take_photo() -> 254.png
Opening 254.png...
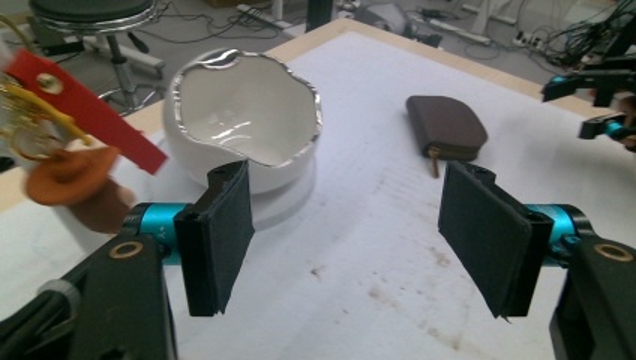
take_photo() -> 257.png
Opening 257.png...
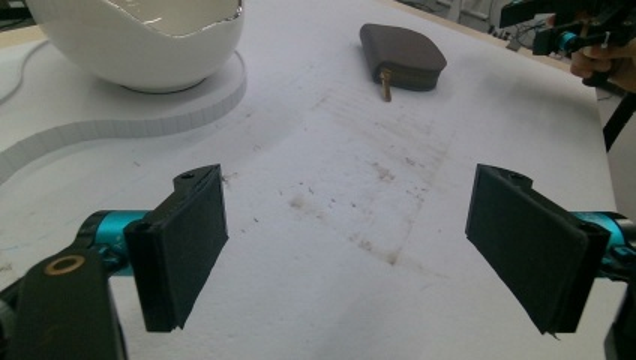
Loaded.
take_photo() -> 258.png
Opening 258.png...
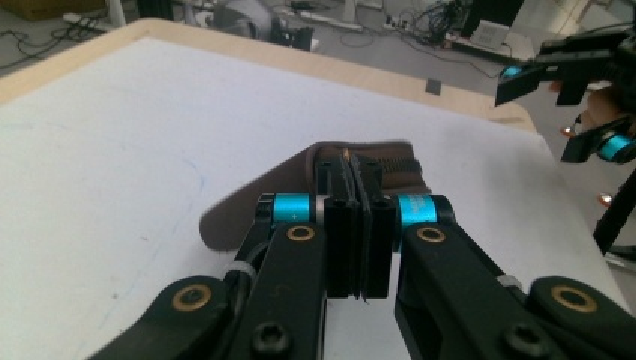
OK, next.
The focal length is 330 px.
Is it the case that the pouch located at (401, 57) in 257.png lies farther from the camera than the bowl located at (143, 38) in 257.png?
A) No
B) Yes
B) Yes
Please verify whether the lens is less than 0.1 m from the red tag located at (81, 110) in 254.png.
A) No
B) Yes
A) No
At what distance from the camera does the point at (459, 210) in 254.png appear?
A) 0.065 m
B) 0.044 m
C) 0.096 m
C) 0.096 m
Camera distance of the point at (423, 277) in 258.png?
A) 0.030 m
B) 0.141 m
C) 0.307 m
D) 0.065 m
D) 0.065 m
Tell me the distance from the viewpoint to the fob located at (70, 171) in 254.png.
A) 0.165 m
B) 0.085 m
A) 0.165 m
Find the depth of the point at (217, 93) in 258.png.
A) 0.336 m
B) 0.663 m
A) 0.336 m
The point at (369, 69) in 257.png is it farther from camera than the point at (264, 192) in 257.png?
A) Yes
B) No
A) Yes
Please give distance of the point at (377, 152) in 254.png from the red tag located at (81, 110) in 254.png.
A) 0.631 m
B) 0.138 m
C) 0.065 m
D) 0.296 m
D) 0.296 m
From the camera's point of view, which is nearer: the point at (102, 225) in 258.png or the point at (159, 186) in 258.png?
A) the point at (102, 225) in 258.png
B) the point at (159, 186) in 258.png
A) the point at (102, 225) in 258.png
